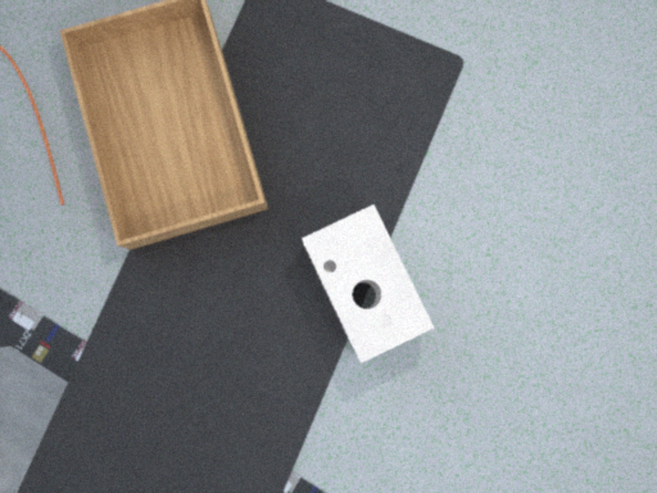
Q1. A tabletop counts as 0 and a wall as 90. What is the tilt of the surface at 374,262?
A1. 0 degrees

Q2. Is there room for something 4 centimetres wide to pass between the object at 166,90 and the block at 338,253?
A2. Yes

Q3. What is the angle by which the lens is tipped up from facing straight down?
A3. 5 degrees

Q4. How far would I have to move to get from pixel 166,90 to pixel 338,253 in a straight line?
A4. 29 centimetres

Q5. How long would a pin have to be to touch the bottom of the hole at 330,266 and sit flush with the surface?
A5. 2 centimetres

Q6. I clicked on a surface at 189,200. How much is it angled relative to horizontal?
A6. 0 degrees

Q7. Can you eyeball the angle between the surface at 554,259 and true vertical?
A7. 90 degrees

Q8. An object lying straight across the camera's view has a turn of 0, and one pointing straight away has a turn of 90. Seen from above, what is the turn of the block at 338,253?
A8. 64 degrees

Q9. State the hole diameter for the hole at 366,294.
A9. 3 centimetres

